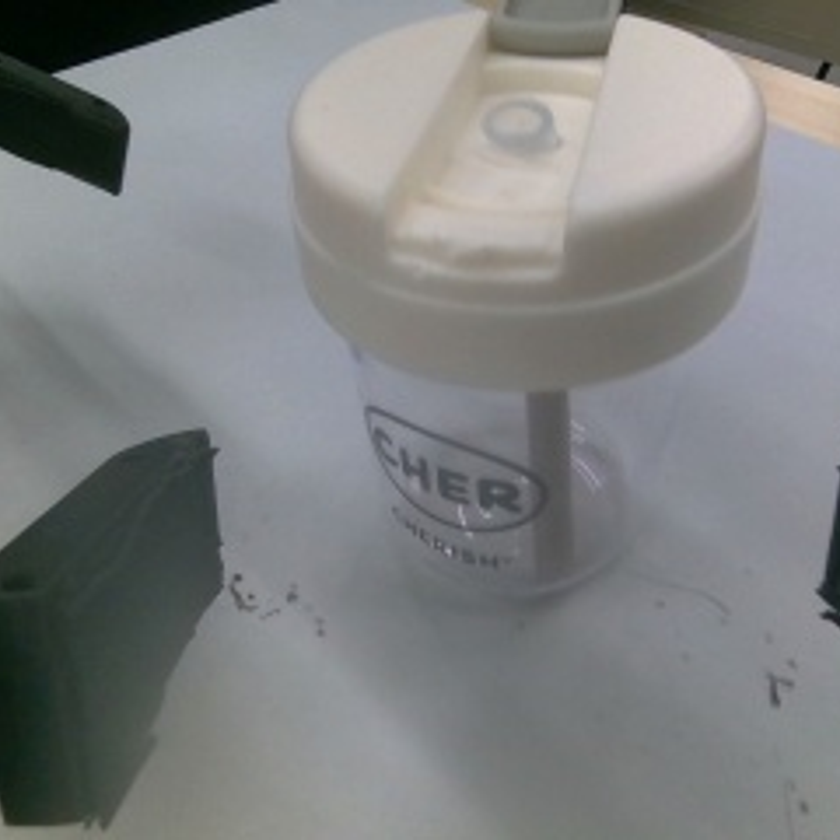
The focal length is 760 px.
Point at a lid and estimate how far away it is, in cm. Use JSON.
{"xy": [530, 176], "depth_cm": 11.3}
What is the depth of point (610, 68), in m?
0.127
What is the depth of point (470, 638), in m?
0.184
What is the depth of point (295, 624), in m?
0.188
